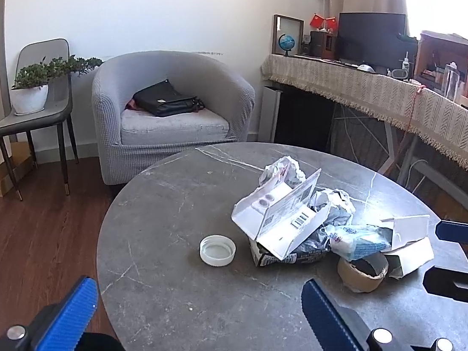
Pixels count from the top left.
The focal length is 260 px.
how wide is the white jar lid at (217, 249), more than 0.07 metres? no
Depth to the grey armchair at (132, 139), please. 103.2 centimetres
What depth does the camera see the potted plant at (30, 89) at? 100.0 centimetres
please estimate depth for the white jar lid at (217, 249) 23.6 centimetres
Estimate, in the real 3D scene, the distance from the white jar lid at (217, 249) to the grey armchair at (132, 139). 90.2 centimetres
